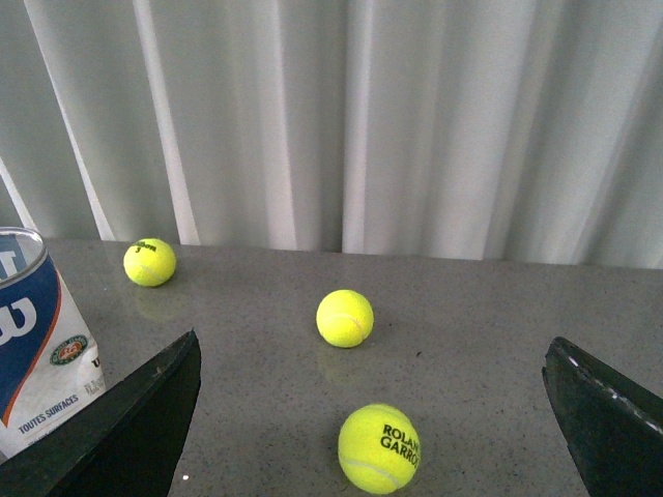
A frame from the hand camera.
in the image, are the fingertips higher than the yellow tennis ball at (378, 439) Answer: Yes.
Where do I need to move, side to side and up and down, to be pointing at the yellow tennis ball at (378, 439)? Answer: 28 mm right and 215 mm down, then it's aligned.
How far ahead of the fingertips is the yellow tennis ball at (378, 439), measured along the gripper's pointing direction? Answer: Around 128 mm to go.
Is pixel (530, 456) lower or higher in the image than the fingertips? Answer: Pixel (530, 456) is lower in the image.
